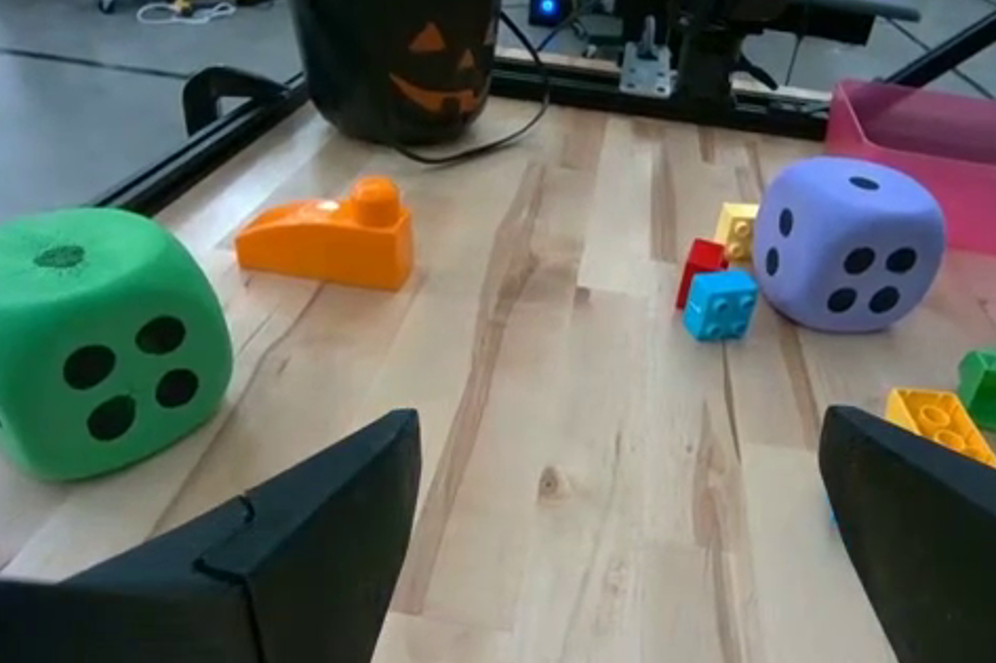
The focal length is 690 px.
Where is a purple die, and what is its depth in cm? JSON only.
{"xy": [847, 238], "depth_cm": 36.0}
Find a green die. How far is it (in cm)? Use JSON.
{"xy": [66, 302], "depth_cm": 22.8}
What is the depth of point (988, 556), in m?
0.071
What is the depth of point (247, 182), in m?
0.470
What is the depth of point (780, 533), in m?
0.274
